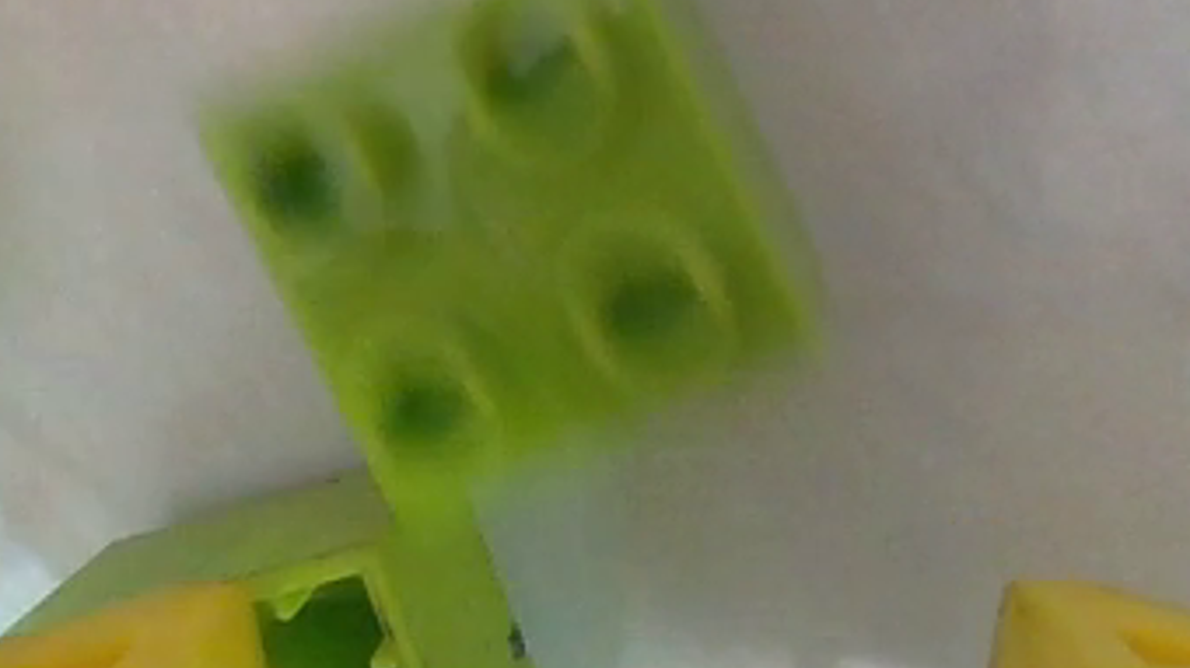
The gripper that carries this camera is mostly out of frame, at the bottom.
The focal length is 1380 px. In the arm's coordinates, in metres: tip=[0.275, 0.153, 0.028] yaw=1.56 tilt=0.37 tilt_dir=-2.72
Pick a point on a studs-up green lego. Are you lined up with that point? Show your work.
Studs-up green lego: at (516, 211)
Spot straight below the gripper: (660, 548)
Error right in the image ≈ -0.005 m
Error up in the image ≈ 0.031 m
Image right, in the arm's axes = (cos(yaw), sin(yaw)) = (cos(1.56), sin(1.56)) = (0.011, 1.000)
Image up, in the arm's axes = (-sin(yaw), cos(yaw)) = (-1.000, 0.011)
Move = error right × image right + error up × image up = -0.005 × (0.011, 1.000) + 0.031 × (-1.000, 0.011) = (-0.031, -0.005) m
New position = tip + move = (0.275, 0.153) + (-0.031, -0.005) = (0.244, 0.148) m
Distance to move = √((-0.031)² + (-0.005)²) = 0.031 m
Lined up (within 0.02 m)? 0.031 ≥ 0.02, so no
